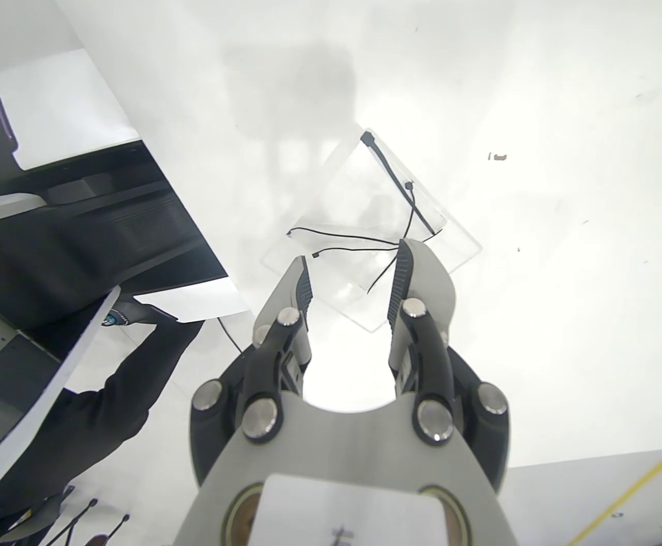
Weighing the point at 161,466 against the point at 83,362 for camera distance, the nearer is the point at 83,362.
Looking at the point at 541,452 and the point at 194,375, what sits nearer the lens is the point at 541,452.
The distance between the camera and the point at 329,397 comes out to 0.270 m.
